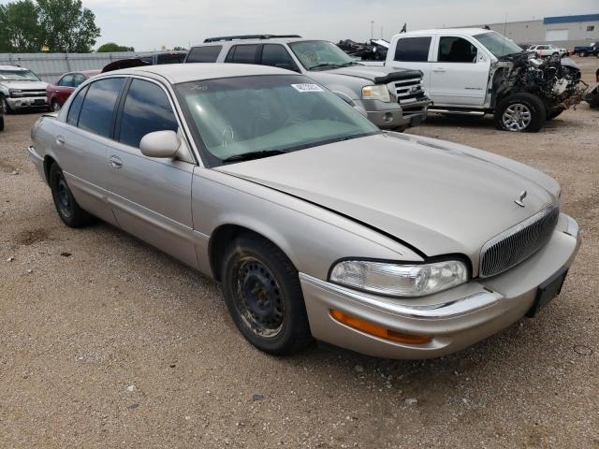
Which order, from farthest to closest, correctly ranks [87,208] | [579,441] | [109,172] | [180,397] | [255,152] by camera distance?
[87,208] > [109,172] > [255,152] > [180,397] > [579,441]

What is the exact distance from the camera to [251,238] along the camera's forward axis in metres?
2.74

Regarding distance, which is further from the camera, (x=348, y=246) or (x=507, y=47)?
(x=507, y=47)

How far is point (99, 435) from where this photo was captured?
2.37 m

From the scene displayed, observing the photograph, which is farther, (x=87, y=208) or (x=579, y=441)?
(x=87, y=208)

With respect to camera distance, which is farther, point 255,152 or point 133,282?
point 133,282

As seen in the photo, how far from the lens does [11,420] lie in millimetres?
2486

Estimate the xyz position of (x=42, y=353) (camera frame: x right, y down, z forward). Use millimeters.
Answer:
(-1610, 807, 3037)

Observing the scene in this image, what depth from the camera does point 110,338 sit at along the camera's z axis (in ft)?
10.4

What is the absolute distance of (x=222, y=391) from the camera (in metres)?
2.63

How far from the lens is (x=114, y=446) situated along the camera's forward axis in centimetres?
230

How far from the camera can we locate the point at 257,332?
291 centimetres

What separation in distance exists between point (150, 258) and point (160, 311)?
0.98 meters

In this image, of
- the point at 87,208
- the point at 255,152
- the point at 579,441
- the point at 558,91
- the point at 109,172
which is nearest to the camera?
the point at 579,441

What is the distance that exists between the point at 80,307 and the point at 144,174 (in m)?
1.10

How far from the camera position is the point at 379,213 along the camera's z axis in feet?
7.70

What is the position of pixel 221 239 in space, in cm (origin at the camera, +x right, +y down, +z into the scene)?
(-48, 10, 300)

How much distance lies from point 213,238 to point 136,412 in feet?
3.44

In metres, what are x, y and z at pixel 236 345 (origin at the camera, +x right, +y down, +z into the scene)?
(-0.39, 0.76, 3.03)

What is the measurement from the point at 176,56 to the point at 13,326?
1366 cm

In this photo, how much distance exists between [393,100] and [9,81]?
1514cm

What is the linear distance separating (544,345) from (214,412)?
1942 mm

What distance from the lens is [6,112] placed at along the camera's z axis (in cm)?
1759
